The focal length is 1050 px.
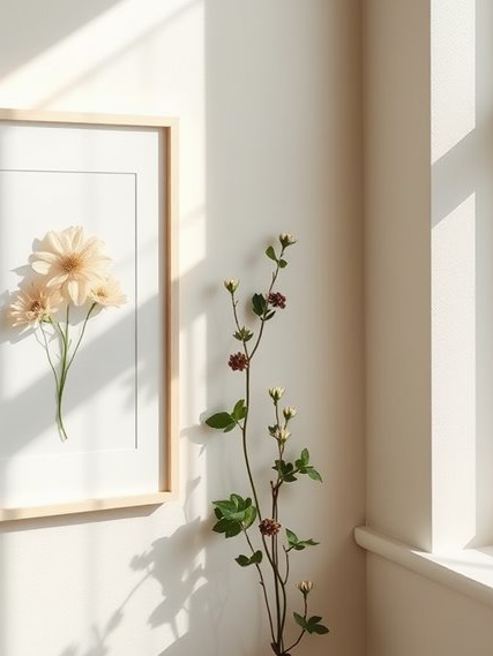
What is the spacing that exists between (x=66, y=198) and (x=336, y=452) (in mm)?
704

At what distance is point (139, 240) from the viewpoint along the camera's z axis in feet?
5.84

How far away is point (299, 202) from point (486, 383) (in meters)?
0.47

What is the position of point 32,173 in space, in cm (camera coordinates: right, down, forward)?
(-35, -25, 169)

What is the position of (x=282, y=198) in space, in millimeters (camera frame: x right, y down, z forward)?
(66, -237, 1917)

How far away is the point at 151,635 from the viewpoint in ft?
6.02

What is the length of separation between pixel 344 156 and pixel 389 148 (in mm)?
99

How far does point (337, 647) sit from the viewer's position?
6.59ft

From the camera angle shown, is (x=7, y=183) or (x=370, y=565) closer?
(x=7, y=183)

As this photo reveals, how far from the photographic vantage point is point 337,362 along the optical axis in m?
1.99

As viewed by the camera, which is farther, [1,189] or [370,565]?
[370,565]

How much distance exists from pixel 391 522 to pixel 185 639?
0.43 metres

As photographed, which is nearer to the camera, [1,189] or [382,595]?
[1,189]

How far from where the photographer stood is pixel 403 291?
74.5 inches

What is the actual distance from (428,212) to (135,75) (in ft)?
1.83

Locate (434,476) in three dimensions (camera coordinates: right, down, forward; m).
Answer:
(0.33, 0.26, 1.83)

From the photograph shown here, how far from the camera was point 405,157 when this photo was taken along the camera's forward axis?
187cm

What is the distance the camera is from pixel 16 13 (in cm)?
168

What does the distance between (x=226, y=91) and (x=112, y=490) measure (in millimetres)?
728

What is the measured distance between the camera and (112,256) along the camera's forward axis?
1.76 meters

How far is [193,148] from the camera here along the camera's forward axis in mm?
1836
